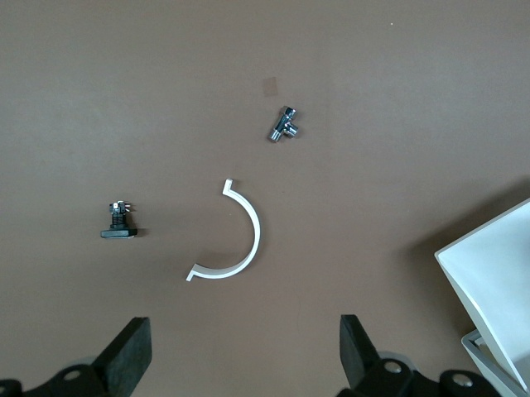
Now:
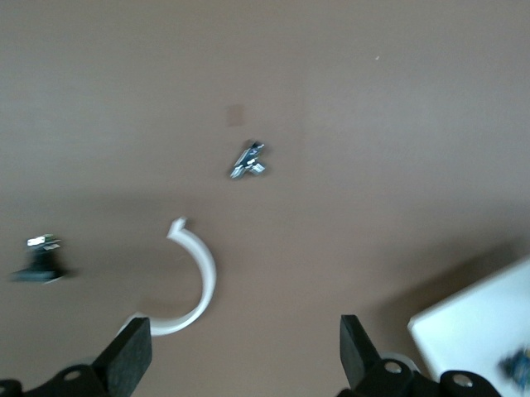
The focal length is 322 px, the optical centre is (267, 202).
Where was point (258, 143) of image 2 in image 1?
[291, 109]
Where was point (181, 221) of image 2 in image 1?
[228, 182]
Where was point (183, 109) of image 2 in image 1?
[226, 85]
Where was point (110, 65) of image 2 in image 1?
[164, 54]
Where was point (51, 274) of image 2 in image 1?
[127, 232]
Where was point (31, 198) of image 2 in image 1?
[107, 171]
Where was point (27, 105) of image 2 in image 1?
[100, 93]
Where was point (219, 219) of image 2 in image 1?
[262, 177]
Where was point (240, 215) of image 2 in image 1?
[280, 173]
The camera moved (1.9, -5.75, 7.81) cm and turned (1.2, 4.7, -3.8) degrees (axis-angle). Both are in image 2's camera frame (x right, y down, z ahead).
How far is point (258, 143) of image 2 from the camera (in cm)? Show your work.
Match in image 1: (291, 109)
Lens distortion: small
Corrected for the turn = (291, 109) rotated by (-1.2, -4.7, 3.8) degrees = (270, 117)
Parallax in y = 117 - 143 = -26 px
Pixels from centre = 117 - 202 = -85 px
Depth = (focal length * move down - pixels from centre * move ahead) / parallax = (322 * (-5.75) - (-85) * 7.81) / (-26) = (-1851.5 - (-663.85)) / (-26) = -1187.65 / (-26) = 45.7 cm
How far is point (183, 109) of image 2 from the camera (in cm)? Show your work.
Match in image 1: (226, 85)
Lens distortion: small
Corrected for the turn = (226, 85) rotated by (-1.2, -4.7, 3.8) degrees = (207, 88)
Parallax in x = 207 - 183 = 24 px
Pixels from centre = 207 - 267 = -60 px
Depth = (focal length * move right - pixels from centre * move ahead) / parallax = (322 * 1.9 - (-60) * 7.81) / 24 = (611.8 - (-468.6)) / 24 = 1080.4 / 24 = 45.0 cm
